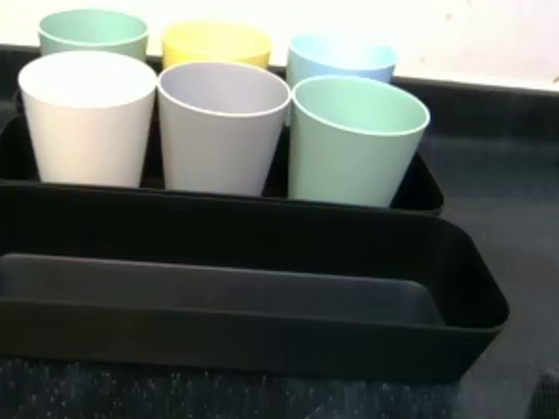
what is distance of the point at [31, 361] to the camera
It's roughly 28.1 centimetres from the lens.

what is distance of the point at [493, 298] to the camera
It's roughly 31.6 centimetres from the lens.

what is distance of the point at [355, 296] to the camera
It's roughly 35.6 centimetres from the lens.

